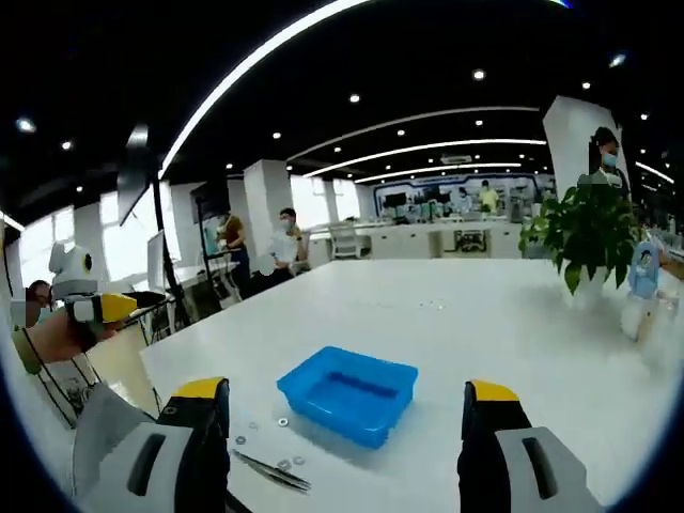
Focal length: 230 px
Query: Distance from camera: which is greater, the spot at pixel (x=185, y=212) or the spot at pixel (x=390, y=206)?
Result: the spot at pixel (x=390, y=206)
Query: I need to know which is nearer the camera, the spot at pixel (x=268, y=176) or the spot at pixel (x=424, y=276).
Result: the spot at pixel (x=424, y=276)
Query: Give me the range from the camera to the spot at pixel (x=263, y=185). Measure in meters.
Result: 3.91 m
Query: Work out whether the spot at pixel (x=483, y=345) or the spot at pixel (x=359, y=325) is the more distant one.
Result: the spot at pixel (x=359, y=325)
